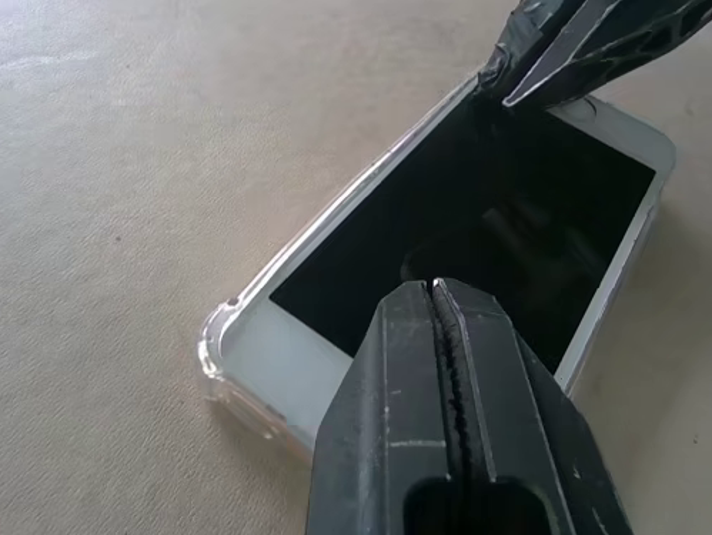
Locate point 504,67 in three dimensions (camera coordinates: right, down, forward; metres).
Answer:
(0.037, -0.050, 0.139)

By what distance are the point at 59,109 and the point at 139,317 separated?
66 millimetres

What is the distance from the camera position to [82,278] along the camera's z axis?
4.62 inches

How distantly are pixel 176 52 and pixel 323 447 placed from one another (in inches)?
5.44

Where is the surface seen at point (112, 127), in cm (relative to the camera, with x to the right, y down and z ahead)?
(-6.1, -3.5, 14.2)

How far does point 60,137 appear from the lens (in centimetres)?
13.8

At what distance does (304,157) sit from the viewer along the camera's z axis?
0.147m

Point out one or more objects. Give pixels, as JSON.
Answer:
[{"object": "clear plastic phone case", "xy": [223, 347]}]

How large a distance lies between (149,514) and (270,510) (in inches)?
0.79

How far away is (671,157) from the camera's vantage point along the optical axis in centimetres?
15.2

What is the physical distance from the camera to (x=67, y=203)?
127 millimetres

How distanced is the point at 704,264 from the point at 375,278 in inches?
3.90

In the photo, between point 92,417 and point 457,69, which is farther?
point 457,69

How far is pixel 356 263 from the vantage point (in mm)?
117

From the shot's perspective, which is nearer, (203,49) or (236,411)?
(236,411)

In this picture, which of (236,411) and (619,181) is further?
(619,181)

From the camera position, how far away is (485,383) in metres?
0.064

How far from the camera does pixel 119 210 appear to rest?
0.128 metres
